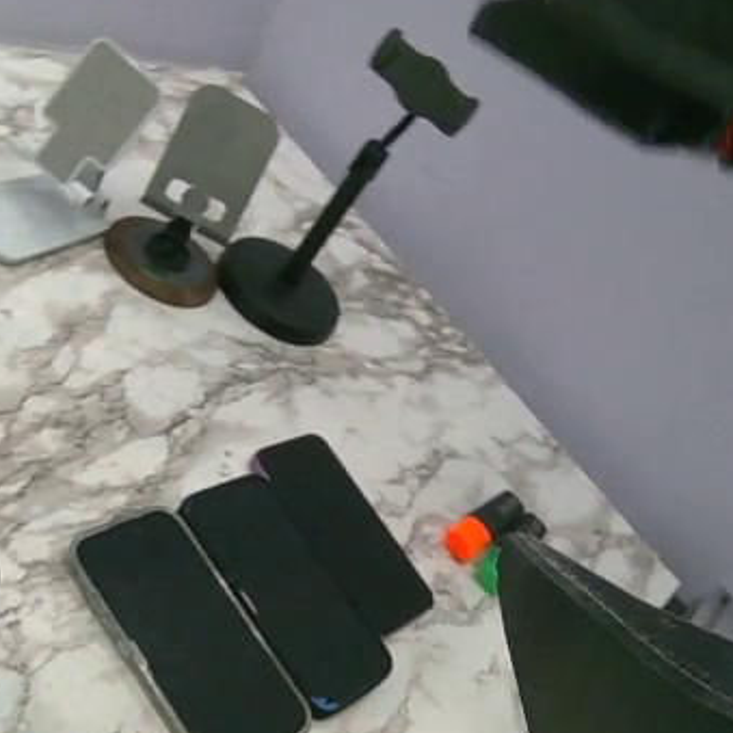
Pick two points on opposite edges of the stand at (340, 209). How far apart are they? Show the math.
True size ≈ 22.7 cm
Edges: (254, 325), (444, 71)
Apparent size = √((444 − 254)² + (325 − 71)²) = 317 px
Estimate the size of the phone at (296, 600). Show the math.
True size ≈ 15.1 cm
Edges: (219, 484), (360, 697)
Apparent size = √((360 − 219)² + (697 − 484)²) = 255 px
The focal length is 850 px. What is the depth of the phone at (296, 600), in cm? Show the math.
Depth = focal length × true size ÷ apparent size = 850 × 15.1 ÷ 255 = 50.3 cm
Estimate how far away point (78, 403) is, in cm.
52.0
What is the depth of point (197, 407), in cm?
57.3
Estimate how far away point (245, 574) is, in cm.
49.0
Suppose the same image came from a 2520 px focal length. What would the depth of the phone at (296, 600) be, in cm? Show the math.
Depth = focal length × true size ÷ apparent size = 2520 × 15.1 ÷ 255 = 149.2 cm
